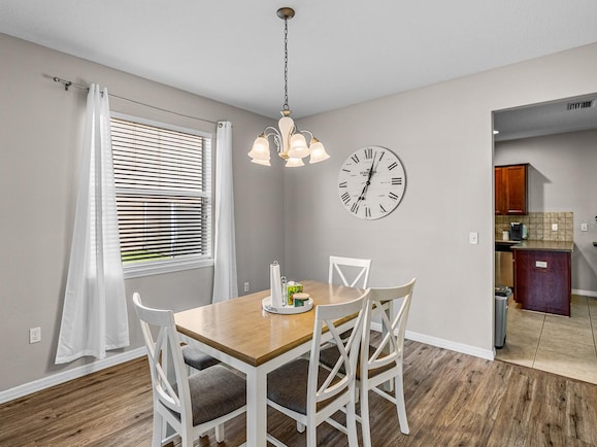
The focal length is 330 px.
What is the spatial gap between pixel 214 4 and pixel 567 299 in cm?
511

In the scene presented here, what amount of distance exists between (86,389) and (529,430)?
123 inches

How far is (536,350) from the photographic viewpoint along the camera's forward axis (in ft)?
10.8

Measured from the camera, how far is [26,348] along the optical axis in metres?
2.44

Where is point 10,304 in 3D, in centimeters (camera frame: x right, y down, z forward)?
(-211, 59, 237)

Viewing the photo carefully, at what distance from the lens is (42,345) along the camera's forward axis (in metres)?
2.53

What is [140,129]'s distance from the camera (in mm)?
3152

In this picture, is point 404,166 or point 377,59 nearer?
point 377,59

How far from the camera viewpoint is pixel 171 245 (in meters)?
3.41

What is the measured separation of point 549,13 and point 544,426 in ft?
8.74

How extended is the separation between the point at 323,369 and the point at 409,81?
110 inches

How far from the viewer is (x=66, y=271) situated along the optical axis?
8.62ft

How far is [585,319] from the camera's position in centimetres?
420

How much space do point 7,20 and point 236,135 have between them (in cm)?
222

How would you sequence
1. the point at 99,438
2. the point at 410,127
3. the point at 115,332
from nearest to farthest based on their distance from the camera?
1. the point at 99,438
2. the point at 115,332
3. the point at 410,127

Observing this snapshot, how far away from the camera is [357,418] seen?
196 cm

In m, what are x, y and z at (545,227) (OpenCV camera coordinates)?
(4.05, 0.06, 5.56)

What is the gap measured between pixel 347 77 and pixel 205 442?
10.4 ft

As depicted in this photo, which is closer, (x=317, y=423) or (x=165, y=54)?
(x=317, y=423)

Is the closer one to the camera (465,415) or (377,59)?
(465,415)

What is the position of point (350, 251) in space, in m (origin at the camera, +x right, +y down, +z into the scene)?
(0.62, 0.34, 4.05)

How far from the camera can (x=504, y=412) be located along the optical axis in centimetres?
230

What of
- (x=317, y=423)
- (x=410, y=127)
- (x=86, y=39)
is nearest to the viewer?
(x=317, y=423)
